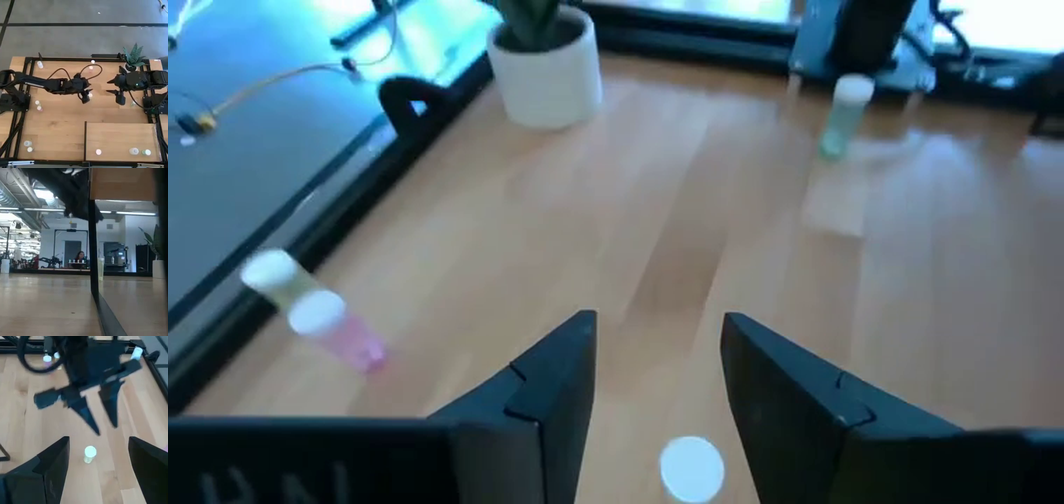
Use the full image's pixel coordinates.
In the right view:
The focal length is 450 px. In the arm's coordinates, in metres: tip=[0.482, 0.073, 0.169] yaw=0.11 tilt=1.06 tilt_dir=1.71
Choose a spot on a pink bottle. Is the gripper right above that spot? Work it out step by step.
Pink bottle: pixel (322, 311)
Spot straight below the gripper: (656, 470)
Error right in the image ≈ -0.185 m
Error up in the image ≈ 0.085 m
Image right, in the arm's axes = (cos(yaw), sin(yaw)) = (cos(0.11), sin(0.11)) = (0.994, 0.110)
Image up, in the arm's axes = (-sin(yaw), cos(yaw)) = (-0.110, 0.994)
Move = error right * image right + error up * image up = -0.185 * (0.994, 0.110) + 0.085 * (-0.110, 0.994) = (-0.193, 0.064) m
New position = tip + move = (0.482, 0.073) + (-0.193, 0.064) = (0.289, 0.137) m
Length of the move = sqrt((-0.193)^2 + 0.064^2) = 0.203 m
Lined up (within 0.02 m)? 0.203 >= 0.02, so no
